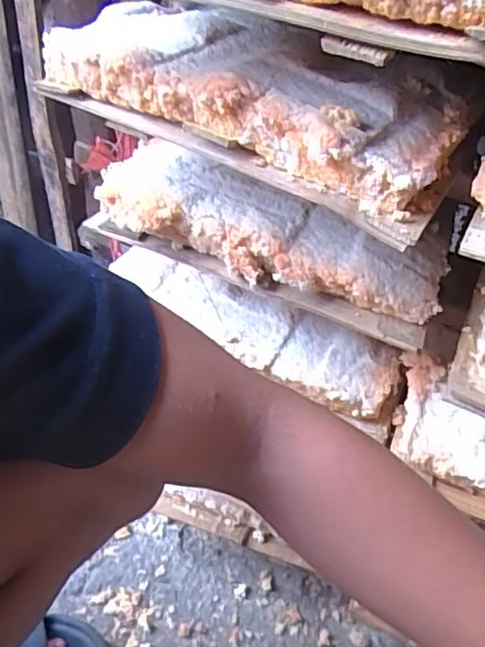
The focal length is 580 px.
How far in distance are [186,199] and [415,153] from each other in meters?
0.142

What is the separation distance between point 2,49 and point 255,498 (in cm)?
35.3

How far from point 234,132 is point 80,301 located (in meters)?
0.119

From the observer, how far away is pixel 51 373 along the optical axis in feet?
0.649

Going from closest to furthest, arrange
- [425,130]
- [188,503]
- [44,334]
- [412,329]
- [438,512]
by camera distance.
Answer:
[44,334] < [438,512] < [425,130] < [412,329] < [188,503]

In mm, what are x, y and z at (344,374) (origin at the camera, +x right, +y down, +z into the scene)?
(67, 33, 378)

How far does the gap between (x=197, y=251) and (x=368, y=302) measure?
0.111 meters

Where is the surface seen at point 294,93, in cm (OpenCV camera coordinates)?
(2.5, -11.1, 27.4)

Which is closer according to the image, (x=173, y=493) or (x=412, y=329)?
(x=412, y=329)

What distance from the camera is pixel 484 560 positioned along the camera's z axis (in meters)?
0.231

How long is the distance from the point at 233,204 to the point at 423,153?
0.125 m

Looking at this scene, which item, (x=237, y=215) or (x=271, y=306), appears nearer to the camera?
(x=237, y=215)

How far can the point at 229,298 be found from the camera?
40.8 cm

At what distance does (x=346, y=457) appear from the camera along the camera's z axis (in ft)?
0.798

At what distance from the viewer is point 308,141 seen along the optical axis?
0.256 m

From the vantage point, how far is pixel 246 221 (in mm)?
345

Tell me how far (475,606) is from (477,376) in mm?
130

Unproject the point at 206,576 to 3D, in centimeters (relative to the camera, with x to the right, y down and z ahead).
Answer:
(-3.6, 26.0, 61.6)

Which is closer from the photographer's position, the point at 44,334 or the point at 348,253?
the point at 44,334

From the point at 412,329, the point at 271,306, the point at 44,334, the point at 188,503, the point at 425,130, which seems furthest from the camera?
the point at 188,503

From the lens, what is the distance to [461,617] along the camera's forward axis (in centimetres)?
22.7

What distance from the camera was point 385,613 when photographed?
24.6 centimetres

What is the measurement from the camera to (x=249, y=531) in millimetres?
557
